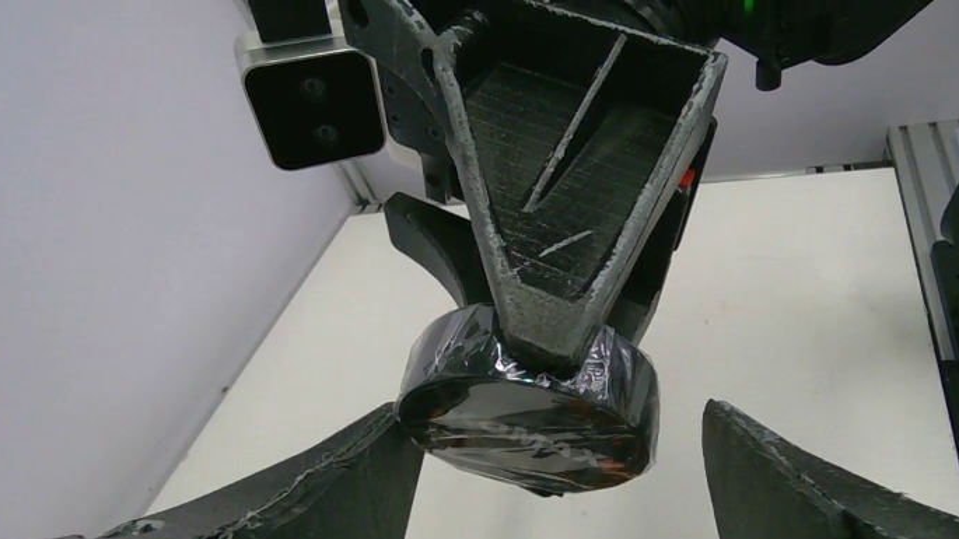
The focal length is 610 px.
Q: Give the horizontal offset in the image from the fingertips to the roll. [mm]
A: Left by 3 millimetres.
